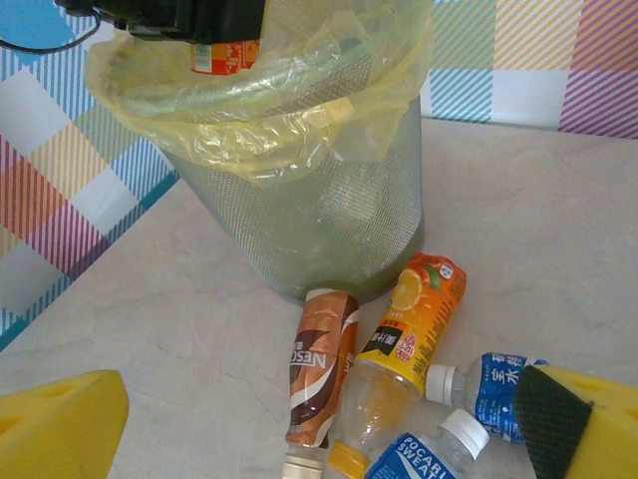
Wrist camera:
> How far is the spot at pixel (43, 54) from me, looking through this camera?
around 54.0 centimetres
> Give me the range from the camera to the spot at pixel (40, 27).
around 53.4 centimetres
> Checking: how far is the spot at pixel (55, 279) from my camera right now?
around 63.5 centimetres
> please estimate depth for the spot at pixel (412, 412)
around 33.1 centimetres
